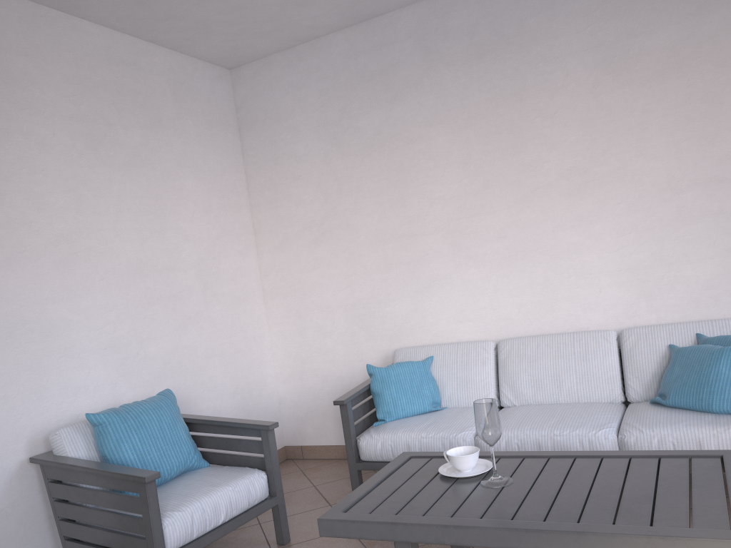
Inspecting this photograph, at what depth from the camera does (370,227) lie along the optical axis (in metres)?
4.23

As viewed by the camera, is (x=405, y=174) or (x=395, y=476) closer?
(x=395, y=476)

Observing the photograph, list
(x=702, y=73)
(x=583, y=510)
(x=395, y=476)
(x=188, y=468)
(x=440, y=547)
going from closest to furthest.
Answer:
(x=583, y=510) < (x=395, y=476) < (x=440, y=547) < (x=188, y=468) < (x=702, y=73)

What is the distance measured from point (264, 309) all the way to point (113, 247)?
1.38 m

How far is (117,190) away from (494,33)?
2387 millimetres

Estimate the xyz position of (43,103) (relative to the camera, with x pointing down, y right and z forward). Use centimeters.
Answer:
(-87, -165, 325)

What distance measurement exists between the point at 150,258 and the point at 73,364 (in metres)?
0.80

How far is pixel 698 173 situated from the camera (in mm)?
3334

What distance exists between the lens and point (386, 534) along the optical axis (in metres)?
1.97

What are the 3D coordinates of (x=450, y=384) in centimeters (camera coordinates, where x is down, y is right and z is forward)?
(65, 50, 372)

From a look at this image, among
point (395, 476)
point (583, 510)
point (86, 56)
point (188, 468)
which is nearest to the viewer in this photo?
point (583, 510)

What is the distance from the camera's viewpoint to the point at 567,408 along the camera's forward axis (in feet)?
10.7

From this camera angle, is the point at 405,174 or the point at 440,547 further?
the point at 405,174

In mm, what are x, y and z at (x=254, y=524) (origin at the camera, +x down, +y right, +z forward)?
(1359, -601, 3428)

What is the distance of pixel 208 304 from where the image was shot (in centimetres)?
414

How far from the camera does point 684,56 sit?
131 inches

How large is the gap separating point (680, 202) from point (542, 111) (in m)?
0.91

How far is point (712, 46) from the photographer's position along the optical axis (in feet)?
10.7

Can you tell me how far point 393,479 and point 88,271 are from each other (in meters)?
2.01

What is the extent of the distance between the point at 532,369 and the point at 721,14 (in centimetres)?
209

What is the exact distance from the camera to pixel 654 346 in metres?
3.26

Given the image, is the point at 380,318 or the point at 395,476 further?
the point at 380,318

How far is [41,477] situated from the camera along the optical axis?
9.73ft
